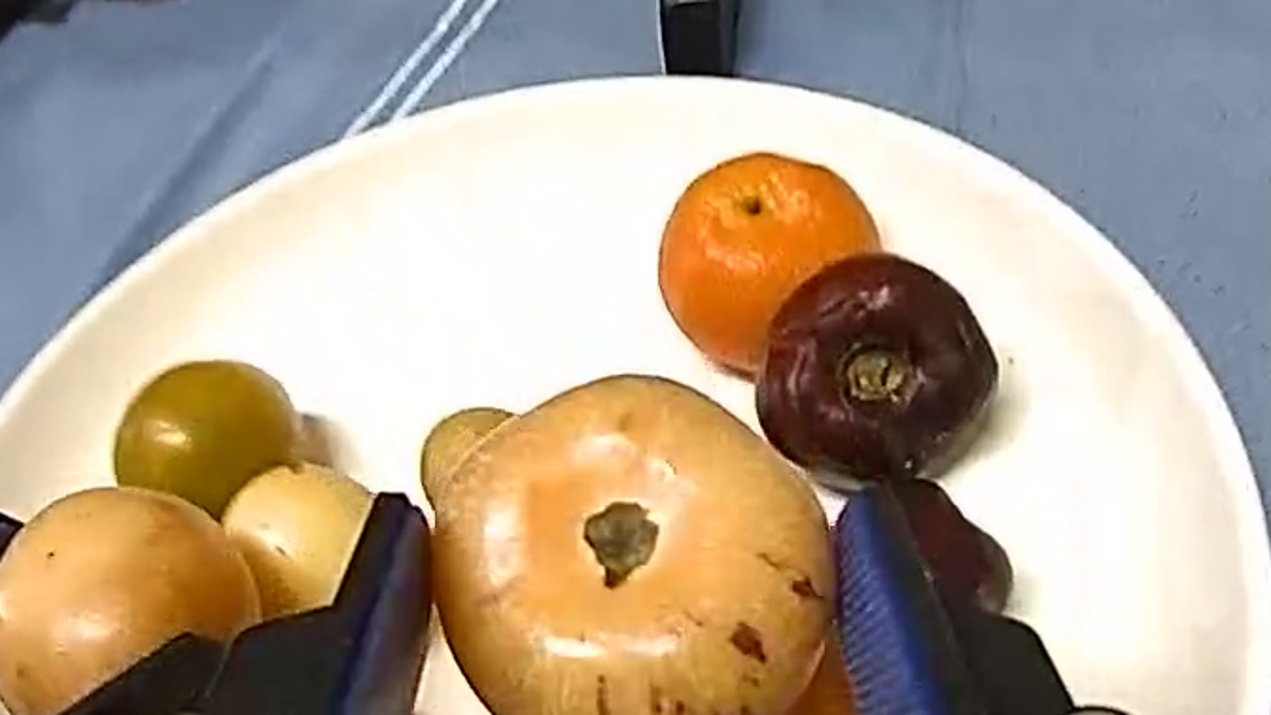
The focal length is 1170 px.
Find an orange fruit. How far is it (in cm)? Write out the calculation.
Position in the image: (755, 226)
Edges: (678, 324), (827, 170)
Apparent span = sqrt((827 - 678)^2 + (324 - 170)^2) = 214 px
Actual span: about 4.2 cm
Depth = focal length * actual span / apparent span = 1170 * 4.2 / 214 = 23.0 cm
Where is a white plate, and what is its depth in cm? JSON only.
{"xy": [471, 250], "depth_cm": 27.2}
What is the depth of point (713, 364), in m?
0.237
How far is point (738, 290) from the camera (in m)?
0.221
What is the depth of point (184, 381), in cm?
21.8
